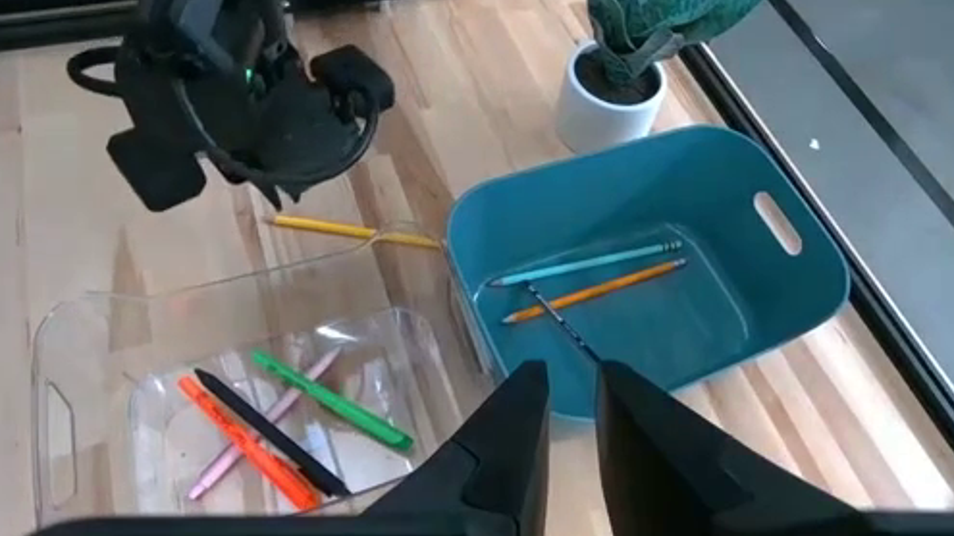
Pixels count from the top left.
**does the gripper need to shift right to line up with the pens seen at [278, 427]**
No.

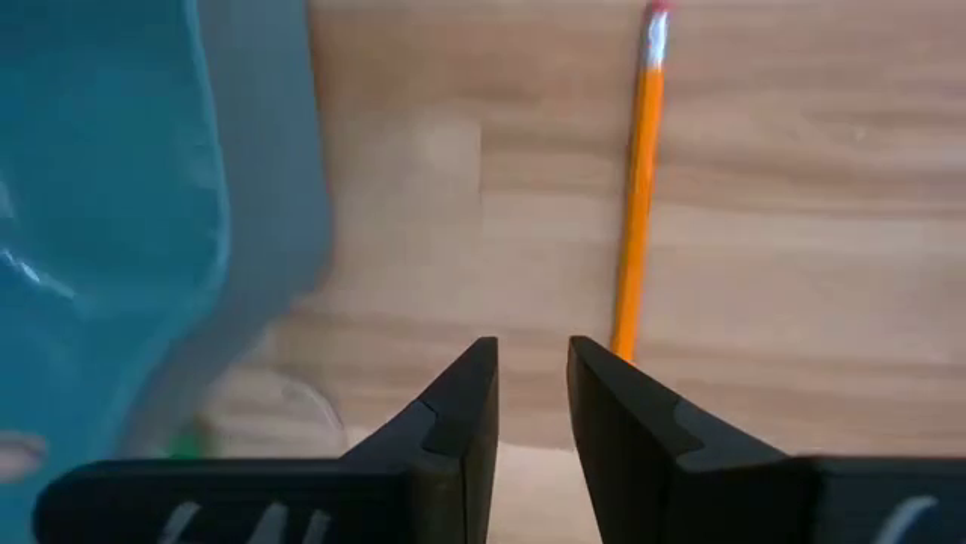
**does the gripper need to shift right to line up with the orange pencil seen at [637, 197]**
Yes.

